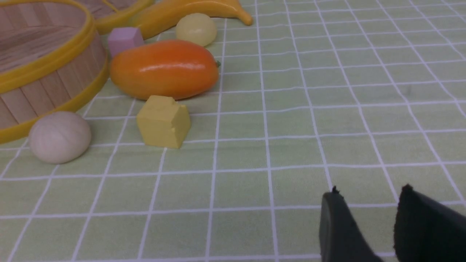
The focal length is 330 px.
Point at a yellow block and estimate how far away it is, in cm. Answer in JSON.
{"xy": [162, 117], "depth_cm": 29.8}
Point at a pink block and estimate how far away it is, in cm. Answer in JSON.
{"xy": [125, 39], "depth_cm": 40.8}
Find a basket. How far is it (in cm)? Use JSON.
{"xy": [54, 56], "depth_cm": 32.9}
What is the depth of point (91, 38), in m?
0.376
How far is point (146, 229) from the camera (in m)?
0.258
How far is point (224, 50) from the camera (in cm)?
44.4
